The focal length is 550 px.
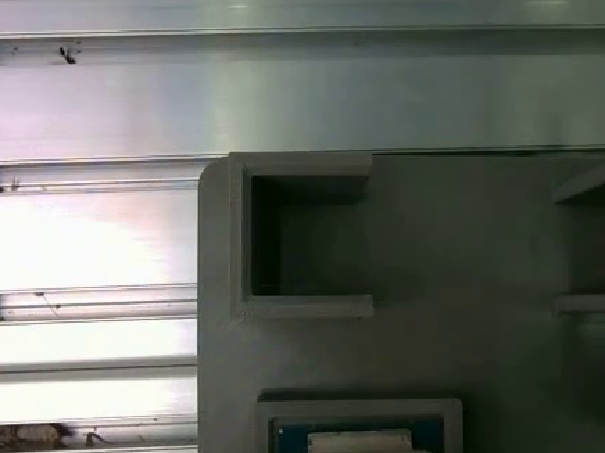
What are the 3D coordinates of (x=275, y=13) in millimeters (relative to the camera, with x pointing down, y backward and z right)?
(-68, -181, -8)

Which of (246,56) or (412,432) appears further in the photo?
(246,56)

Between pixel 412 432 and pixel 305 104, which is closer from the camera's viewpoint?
pixel 412 432

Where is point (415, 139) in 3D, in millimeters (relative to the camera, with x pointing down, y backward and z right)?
(-27, -174, 36)

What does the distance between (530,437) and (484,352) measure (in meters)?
0.029

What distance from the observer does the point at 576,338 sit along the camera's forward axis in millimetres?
161

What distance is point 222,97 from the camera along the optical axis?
177 millimetres

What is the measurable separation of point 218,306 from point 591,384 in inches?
4.53

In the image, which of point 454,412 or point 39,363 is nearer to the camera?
point 454,412

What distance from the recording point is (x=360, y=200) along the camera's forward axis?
164 mm

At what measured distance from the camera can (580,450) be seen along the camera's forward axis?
15.7 centimetres

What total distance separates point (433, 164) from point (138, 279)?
9.7 centimetres

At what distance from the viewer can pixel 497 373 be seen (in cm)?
16.0

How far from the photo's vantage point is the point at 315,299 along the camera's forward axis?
0.411 ft

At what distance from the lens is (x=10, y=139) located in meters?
0.174

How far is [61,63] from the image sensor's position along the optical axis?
0.602 ft

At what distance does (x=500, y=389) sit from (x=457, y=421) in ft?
0.070

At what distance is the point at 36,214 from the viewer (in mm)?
172

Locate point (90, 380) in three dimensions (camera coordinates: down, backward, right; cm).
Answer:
(4.7, -16.6, -6.4)

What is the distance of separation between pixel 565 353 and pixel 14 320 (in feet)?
0.555

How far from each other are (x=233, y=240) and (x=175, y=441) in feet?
0.249
